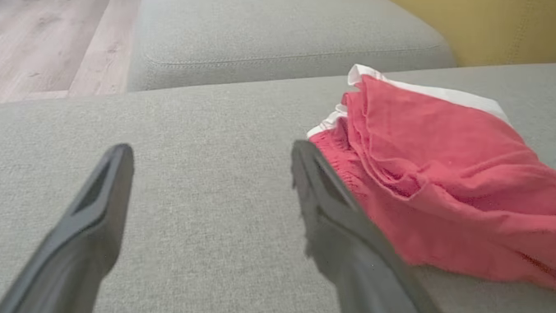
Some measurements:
Prompt: Give me the depth of the surface at x=60, y=35.
Response: Approx. 62.3 inches.

Prompt: I'm trying to tell which is farther from the camera, the surface at x=87, y=30 or the surface at x=64, y=84.
Response: The surface at x=87, y=30.

Prompt: Distance from the surface at x=60, y=35 to the surface at x=87, y=30?
Response: Approx. 4.8 inches.

Prompt: Next: the surface at x=493, y=95 or the surface at x=161, y=56, which is closer to the camera?
Response: The surface at x=493, y=95.

Prompt: For the surface at x=6, y=129 and the surface at x=484, y=16, which is farther from the camera?
Response: The surface at x=484, y=16.

